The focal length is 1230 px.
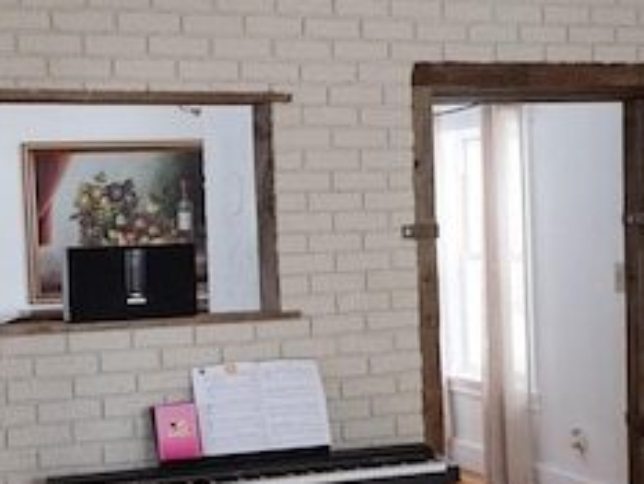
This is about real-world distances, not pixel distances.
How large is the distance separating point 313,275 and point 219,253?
1859 mm

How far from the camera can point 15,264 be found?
7328mm

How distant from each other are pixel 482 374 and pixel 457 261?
725mm

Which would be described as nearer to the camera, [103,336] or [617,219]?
[103,336]

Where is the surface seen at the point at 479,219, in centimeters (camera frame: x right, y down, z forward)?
(86, -12, 680)

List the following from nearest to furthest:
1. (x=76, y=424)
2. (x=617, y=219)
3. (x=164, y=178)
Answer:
(x=76, y=424), (x=617, y=219), (x=164, y=178)

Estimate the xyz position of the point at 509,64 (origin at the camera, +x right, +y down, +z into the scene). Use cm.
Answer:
(67, -63, 445)

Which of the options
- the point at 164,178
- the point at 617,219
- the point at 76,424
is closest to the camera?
the point at 76,424

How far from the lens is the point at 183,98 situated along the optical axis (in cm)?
399

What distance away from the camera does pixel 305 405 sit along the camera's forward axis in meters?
3.99

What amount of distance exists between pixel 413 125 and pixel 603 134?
167 centimetres

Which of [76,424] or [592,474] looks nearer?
[76,424]

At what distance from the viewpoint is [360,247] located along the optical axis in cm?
422

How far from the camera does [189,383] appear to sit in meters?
3.97

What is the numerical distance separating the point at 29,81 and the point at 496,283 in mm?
3412

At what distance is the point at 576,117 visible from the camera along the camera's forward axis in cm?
588

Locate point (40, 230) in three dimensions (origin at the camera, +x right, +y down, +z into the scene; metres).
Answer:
(-1.68, -0.06, 7.27)

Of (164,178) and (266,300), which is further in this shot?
(164,178)

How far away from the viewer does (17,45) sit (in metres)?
3.79

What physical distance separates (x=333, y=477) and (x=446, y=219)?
3.65 metres

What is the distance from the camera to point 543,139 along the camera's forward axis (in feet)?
20.2

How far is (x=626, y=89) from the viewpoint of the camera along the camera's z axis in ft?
15.6

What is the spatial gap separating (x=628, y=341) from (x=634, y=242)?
0.44m
